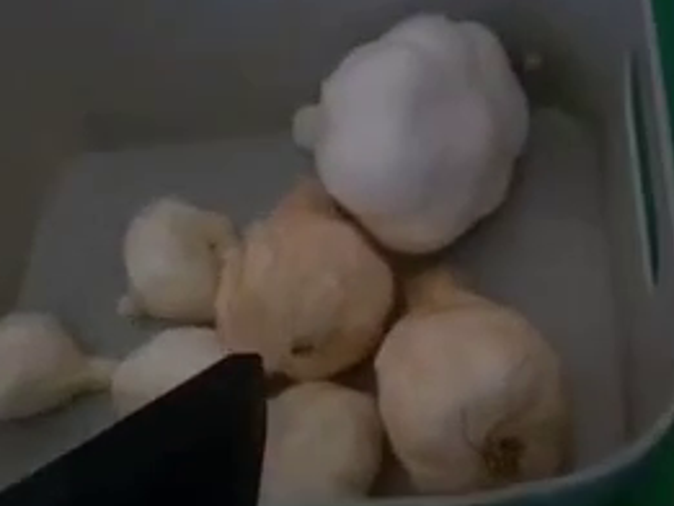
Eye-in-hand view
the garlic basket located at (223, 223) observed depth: 24.6 cm.
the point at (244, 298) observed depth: 21.9 cm.
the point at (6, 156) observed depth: 27.0 cm.
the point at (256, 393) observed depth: 10.2 cm.
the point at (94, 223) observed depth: 27.8 cm.
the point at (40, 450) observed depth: 24.7 cm.
